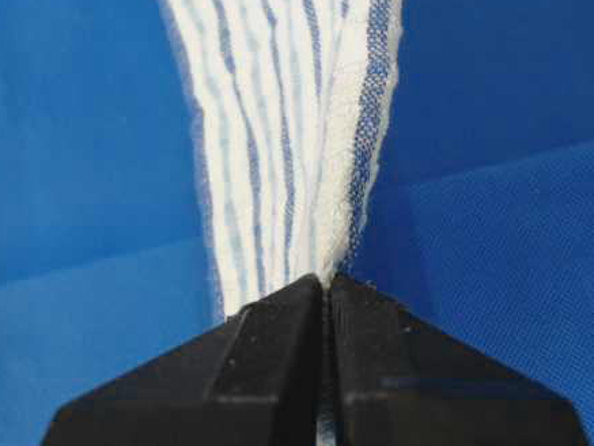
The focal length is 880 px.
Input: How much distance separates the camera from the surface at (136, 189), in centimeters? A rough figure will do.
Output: 32 centimeters, roughly.
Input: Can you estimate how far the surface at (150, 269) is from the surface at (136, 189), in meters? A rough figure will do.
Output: Just about 0.03 meters.
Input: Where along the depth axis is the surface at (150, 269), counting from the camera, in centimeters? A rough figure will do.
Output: I'd estimate 31 centimeters.
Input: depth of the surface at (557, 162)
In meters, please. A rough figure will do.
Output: Estimated at 0.29 meters.
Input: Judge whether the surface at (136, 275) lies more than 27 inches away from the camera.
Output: no
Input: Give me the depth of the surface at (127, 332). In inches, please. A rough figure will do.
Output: Roughly 12 inches.
